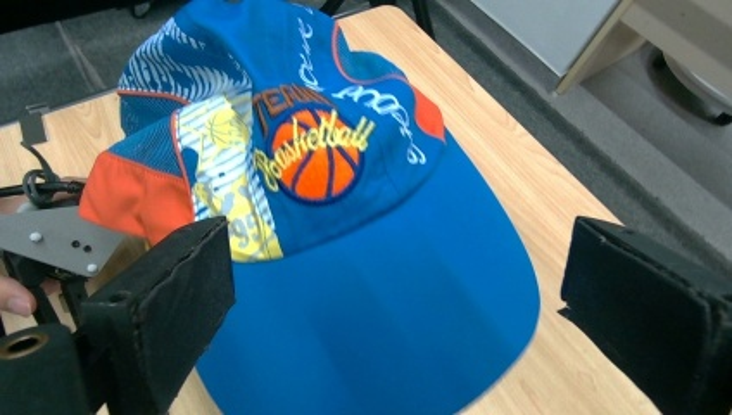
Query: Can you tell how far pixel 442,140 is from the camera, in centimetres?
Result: Its depth is about 17.9 centimetres.
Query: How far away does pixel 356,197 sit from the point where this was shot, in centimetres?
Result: Somewhere near 13.6 centimetres.
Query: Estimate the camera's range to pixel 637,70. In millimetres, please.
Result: Approximately 1609 millimetres.
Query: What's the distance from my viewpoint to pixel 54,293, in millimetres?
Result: Close to 274 millimetres.
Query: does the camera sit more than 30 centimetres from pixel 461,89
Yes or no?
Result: Yes.
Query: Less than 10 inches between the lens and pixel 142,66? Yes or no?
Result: Yes.
